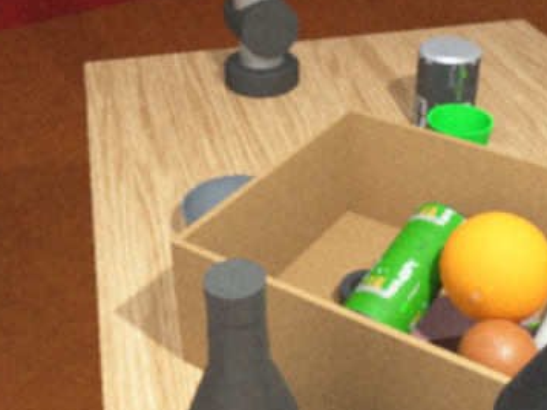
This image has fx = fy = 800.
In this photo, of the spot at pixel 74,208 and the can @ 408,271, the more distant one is the spot at pixel 74,208.
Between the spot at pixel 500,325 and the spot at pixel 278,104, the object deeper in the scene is the spot at pixel 278,104.
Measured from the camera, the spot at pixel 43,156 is 241 cm away.
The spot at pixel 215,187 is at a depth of 84 cm.
